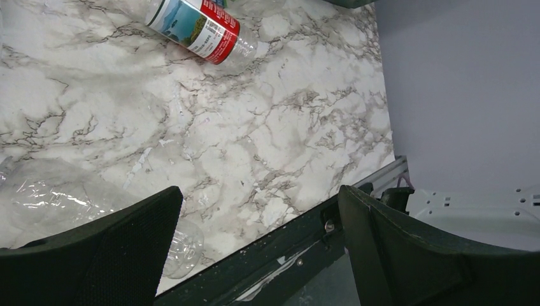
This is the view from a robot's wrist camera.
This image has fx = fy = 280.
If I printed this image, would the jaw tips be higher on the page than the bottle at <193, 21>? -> No.
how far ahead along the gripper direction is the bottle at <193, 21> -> 9.0 inches.
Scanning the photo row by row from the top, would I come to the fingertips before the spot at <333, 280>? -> Yes.
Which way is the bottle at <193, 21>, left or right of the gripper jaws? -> Left.
